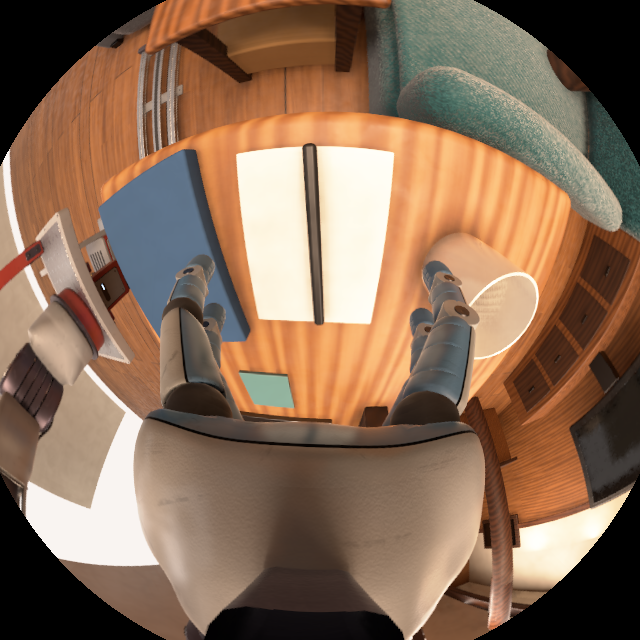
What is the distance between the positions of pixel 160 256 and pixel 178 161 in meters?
0.12

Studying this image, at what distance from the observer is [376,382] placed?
0.40m

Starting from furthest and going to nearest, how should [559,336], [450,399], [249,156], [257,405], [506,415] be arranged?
[506,415] > [559,336] > [257,405] > [249,156] > [450,399]

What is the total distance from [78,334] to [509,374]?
282.2cm

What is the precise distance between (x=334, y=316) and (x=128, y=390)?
4.05m

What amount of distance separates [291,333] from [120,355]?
15.43 inches

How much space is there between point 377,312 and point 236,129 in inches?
11.42

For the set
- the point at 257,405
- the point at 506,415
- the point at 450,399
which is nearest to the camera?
the point at 450,399

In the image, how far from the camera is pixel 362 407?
0.46 metres

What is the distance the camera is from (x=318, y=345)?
338 mm

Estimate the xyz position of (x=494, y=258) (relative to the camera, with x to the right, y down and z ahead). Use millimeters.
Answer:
(157, -55, 142)

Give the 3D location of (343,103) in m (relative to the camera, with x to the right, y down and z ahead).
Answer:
(0.093, -0.855, 0.530)

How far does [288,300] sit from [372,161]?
0.19 m

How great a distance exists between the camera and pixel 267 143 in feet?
0.53

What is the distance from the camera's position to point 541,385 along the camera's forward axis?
1.08m

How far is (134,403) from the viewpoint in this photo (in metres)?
2.80

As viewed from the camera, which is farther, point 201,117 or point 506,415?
point 506,415

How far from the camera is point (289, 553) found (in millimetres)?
16

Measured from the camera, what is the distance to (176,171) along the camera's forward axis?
151 mm

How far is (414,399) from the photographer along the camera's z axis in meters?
0.05

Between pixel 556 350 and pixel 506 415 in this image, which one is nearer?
pixel 556 350

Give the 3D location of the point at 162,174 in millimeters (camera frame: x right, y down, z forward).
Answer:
(-173, -160, 150)

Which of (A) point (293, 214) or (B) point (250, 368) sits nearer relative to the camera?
(A) point (293, 214)
